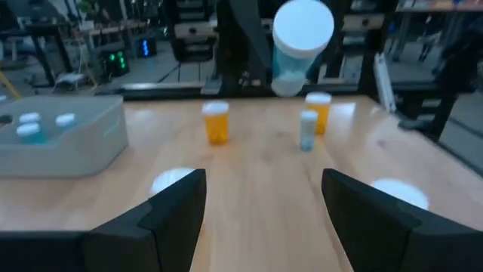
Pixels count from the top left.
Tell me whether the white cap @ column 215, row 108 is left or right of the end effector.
left
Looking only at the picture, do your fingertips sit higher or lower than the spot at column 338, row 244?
higher
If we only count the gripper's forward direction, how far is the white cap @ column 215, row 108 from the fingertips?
31.3 centimeters
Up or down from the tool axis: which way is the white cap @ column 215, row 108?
down
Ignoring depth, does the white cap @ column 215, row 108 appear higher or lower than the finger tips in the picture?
higher
